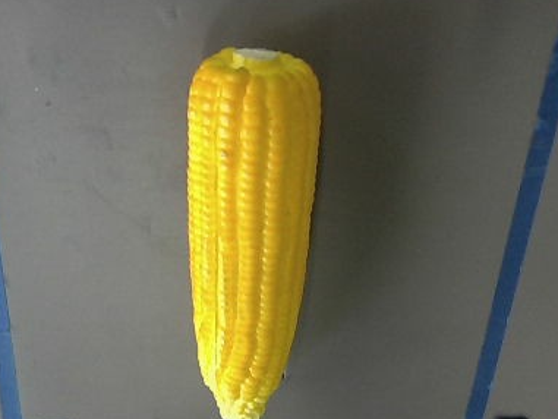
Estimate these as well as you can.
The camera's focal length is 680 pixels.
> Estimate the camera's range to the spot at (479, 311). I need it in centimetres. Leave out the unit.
33.4
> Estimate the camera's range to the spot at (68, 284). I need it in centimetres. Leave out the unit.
31.2
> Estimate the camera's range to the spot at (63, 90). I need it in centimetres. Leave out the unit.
27.0
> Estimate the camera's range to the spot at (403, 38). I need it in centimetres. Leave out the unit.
27.1
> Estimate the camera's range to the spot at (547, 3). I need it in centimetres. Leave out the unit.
26.9
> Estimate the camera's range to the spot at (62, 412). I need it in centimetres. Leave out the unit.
34.7
